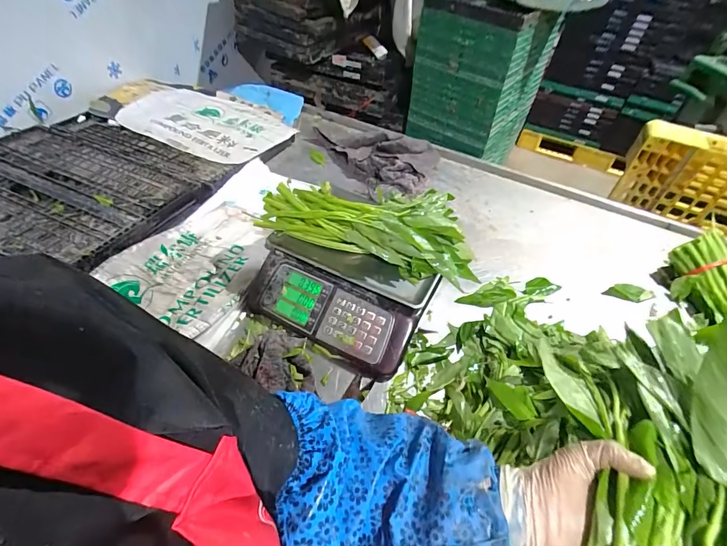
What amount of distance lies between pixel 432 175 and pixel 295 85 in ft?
4.025

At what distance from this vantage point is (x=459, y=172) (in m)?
1.336

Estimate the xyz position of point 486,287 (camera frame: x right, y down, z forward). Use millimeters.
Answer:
(292, 35, 914)

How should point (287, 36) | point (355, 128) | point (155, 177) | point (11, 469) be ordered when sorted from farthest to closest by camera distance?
1. point (287, 36)
2. point (355, 128)
3. point (155, 177)
4. point (11, 469)

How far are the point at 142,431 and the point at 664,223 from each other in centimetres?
148.2

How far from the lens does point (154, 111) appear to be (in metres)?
1.243

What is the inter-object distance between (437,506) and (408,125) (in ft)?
6.230

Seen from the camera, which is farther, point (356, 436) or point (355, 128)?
point (355, 128)

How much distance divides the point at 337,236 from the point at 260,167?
51.6 centimetres

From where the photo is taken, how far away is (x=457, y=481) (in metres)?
0.300

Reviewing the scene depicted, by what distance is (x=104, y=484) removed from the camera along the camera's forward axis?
160mm

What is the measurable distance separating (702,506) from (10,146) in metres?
1.586

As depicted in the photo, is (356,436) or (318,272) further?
(318,272)

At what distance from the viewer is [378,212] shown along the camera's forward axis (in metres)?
0.738

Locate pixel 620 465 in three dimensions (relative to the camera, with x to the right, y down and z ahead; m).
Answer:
(0.193, 0.145, 0.288)

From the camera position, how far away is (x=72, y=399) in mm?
152

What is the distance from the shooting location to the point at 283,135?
1.234 metres

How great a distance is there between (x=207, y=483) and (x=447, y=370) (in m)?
0.594

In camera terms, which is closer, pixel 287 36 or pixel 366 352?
pixel 366 352

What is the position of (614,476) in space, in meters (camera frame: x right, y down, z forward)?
(0.192, 0.156, 0.295)

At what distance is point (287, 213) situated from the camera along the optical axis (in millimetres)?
782

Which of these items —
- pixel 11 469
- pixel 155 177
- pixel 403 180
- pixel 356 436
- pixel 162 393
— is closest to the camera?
pixel 11 469

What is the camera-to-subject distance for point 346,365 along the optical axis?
0.719 m
